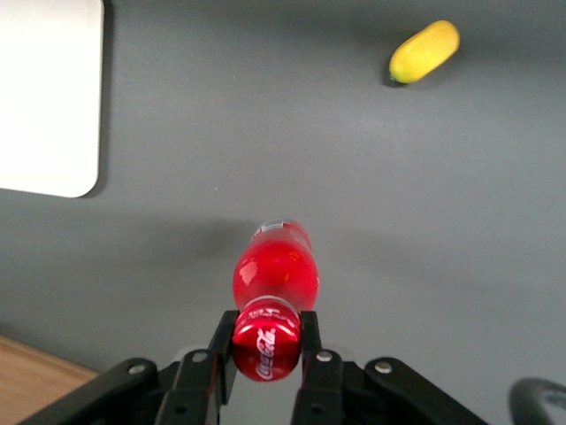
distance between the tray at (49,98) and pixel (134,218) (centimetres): 18.2
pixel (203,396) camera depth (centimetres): 9.5
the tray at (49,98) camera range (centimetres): 42.6
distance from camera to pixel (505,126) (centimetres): 44.9
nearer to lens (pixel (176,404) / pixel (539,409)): pixel (176,404)
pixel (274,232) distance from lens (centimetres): 23.3
